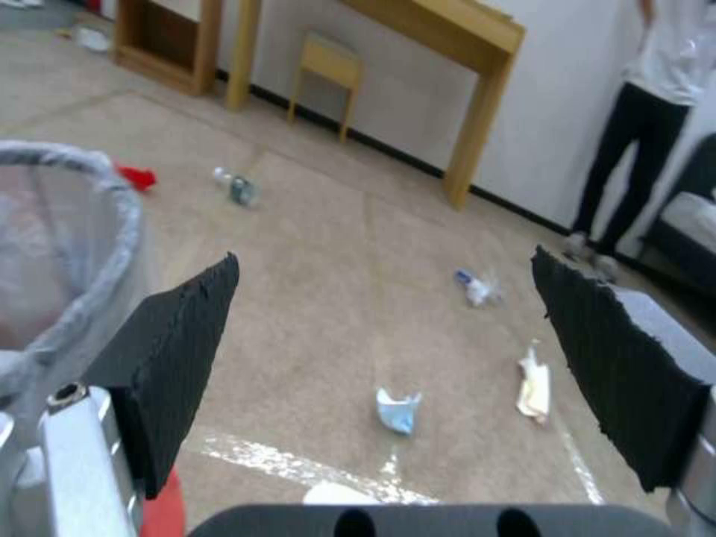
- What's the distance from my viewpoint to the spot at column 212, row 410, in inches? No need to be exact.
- 26 inches
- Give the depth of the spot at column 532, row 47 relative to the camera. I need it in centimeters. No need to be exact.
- 224 centimeters
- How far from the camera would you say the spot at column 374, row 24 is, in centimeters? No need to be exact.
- 222 centimeters
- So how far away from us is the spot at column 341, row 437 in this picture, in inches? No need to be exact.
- 29 inches
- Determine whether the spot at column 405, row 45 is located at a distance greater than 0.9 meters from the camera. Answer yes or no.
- Yes
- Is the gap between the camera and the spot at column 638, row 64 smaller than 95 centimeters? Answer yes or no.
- No
